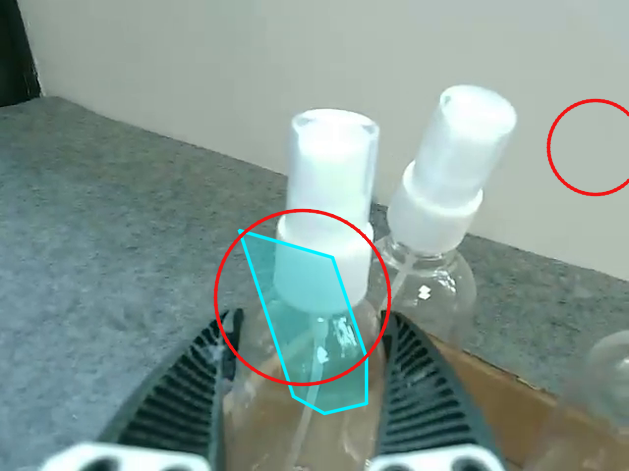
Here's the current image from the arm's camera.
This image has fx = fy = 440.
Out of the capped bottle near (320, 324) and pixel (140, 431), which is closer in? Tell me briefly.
Pixel (140, 431), by the look of it.
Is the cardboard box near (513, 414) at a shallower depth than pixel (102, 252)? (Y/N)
Y
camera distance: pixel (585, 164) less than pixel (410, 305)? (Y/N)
N
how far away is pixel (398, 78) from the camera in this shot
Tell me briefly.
12.3 in, roughly.
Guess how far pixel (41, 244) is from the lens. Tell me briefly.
About 11.6 in from the camera.
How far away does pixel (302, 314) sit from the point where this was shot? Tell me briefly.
Somewhere near 4.3 in.
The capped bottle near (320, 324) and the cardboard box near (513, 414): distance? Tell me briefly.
Just about 4.2 in.
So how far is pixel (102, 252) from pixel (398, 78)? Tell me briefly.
I'd say 9.1 in.
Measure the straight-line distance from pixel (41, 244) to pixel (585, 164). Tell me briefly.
roughly 13.9 in
